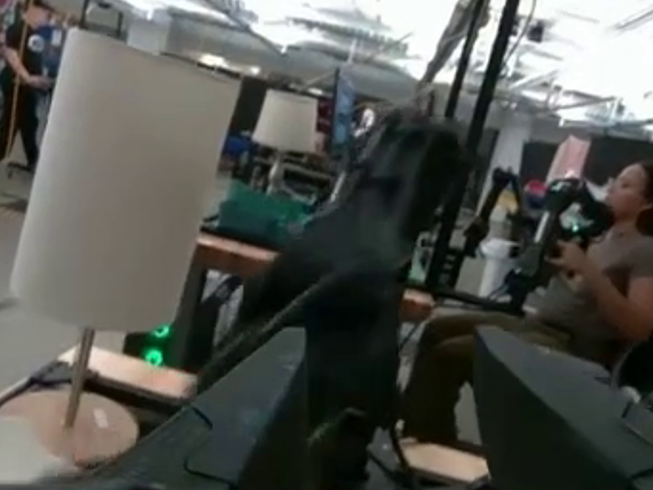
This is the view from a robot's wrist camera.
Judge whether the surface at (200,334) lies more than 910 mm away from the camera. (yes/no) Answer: yes
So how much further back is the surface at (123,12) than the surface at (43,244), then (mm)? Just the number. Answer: 4817
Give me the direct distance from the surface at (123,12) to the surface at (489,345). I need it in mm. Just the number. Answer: 5907
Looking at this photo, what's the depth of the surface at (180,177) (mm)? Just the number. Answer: 552
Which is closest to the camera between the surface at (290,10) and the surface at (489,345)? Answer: surface at (489,345)
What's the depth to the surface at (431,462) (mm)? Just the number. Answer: 790
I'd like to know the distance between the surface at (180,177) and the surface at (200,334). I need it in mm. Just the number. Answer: 1743
